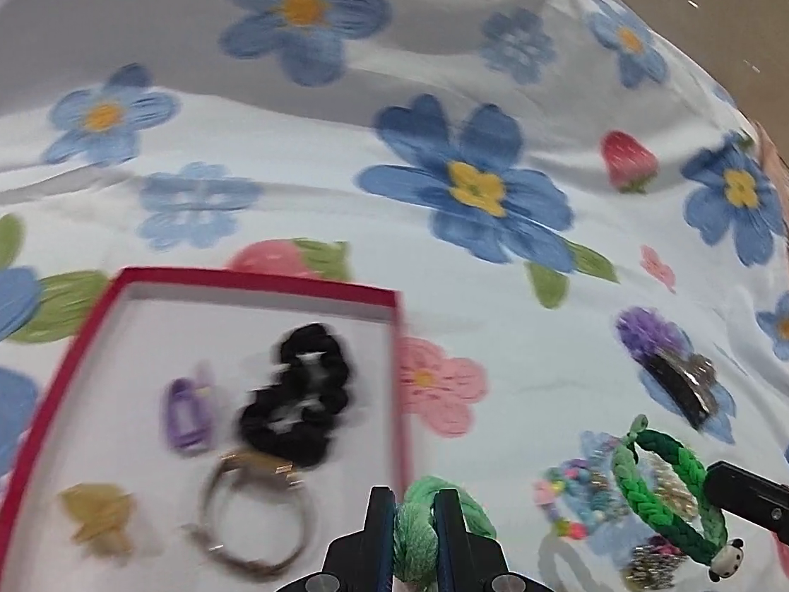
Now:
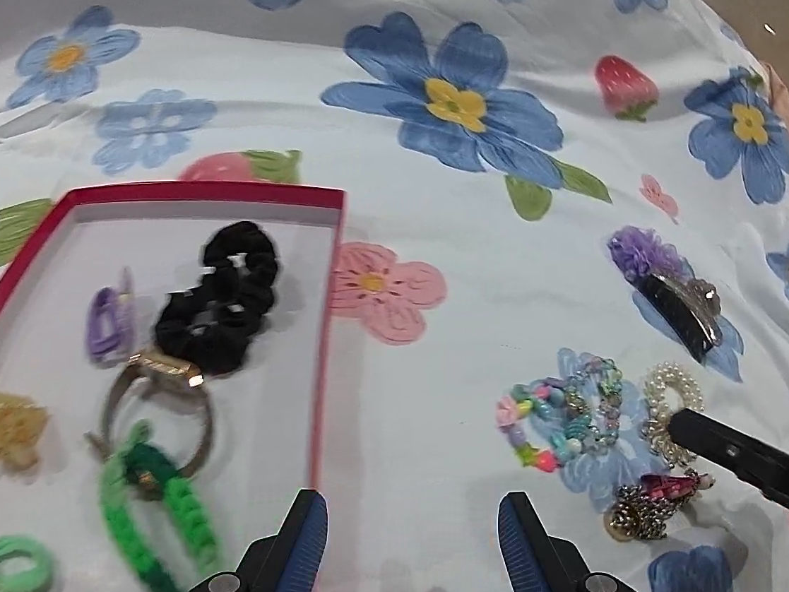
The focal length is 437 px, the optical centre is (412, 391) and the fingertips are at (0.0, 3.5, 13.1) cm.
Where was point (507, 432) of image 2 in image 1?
[545, 509]
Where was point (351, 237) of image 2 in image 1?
[402, 333]
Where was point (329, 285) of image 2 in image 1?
[394, 384]
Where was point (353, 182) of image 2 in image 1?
[397, 276]
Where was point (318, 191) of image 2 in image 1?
[374, 291]
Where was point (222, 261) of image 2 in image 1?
[294, 359]
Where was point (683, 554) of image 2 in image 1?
out of view
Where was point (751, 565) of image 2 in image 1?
out of view
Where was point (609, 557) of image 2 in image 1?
out of view
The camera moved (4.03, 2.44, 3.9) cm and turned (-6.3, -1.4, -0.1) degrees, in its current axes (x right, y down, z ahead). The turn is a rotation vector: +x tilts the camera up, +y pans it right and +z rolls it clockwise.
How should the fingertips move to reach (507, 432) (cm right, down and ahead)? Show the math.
Same point in image 1: (545, 509)
Lens distortion: too large to triangulate
Depth by eye ≈ 22.8 cm
Right of the camera ≈ 5.1 cm
Down from the camera ≈ 2.2 cm
From the fingertips = (right, down, depth) - fingertips = (5.1, 2.2, 22.8) - (0.0, 3.5, 13.1) = (5.1, -1.3, 9.7) cm
Between the fingers? no
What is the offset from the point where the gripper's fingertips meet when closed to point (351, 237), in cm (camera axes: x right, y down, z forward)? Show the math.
Same point in image 1: (402, 333)
Lens distortion: small
With the camera's turn undone = (402, 333) rotated by (6.3, 1.4, 0.1) degrees = (413, 283)
Disparity in x = 413 - 351 = 62 px
Pixels from centre = 413 - 412 = 1 px
Depth = (focal length × move right - pixels from centre × move ahead) / disparity = (437 × 4.03 - 1 × 3.9) / 62 = (1761.11 - 3.9) / 62 = 1757.21 / 62 = 28.3 cm
Right of the camera ≈ -4.2 cm
Down from the camera ≈ -10.6 cm
From the fingertips = (right, down, depth) - fingertips = (-4.2, -10.6, 28.3) - (0.0, 3.5, 13.1) = (-4.2, -14.1, 15.2) cm
Between the fingers? no
